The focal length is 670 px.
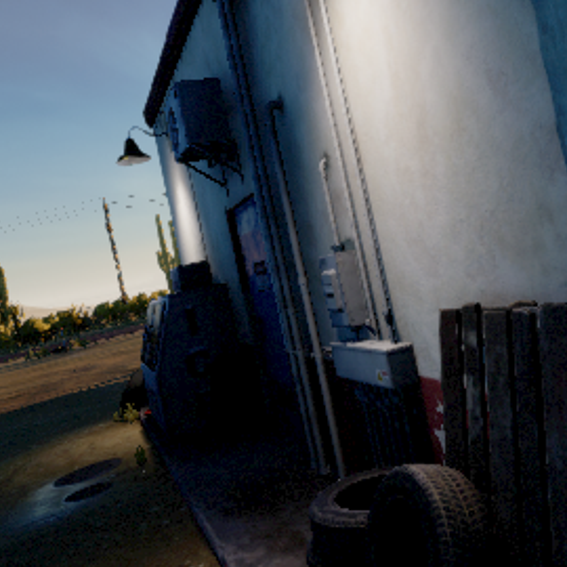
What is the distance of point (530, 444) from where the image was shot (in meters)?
2.20

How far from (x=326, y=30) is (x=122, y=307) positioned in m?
43.6

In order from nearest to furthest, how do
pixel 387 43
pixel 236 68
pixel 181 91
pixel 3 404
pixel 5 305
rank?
pixel 387 43 → pixel 236 68 → pixel 181 91 → pixel 3 404 → pixel 5 305

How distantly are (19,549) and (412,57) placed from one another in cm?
454

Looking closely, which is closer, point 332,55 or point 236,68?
point 332,55

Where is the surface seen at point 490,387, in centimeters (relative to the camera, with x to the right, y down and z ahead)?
(76, 37, 241)

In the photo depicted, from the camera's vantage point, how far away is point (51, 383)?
62.7 feet

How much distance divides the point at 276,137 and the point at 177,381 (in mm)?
3430

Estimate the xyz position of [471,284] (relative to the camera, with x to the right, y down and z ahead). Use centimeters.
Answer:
(79, 0, 273)

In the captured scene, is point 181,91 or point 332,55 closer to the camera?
point 332,55

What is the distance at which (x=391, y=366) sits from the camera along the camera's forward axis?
10.9 ft

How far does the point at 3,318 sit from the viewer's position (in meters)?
66.7

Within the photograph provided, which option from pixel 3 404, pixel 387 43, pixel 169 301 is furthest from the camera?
pixel 3 404

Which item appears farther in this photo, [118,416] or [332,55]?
[118,416]

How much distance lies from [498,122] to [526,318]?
27.9 inches

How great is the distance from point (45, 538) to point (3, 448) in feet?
20.0

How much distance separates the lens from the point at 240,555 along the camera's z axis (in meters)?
3.81

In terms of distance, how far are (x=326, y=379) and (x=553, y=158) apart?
2671 mm

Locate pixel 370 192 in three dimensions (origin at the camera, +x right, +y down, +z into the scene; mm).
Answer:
(466, -484, 3465)

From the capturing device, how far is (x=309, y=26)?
11.9ft

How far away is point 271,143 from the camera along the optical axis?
4.47 m

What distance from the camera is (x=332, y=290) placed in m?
3.86

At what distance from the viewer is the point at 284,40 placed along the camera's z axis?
4.20 metres
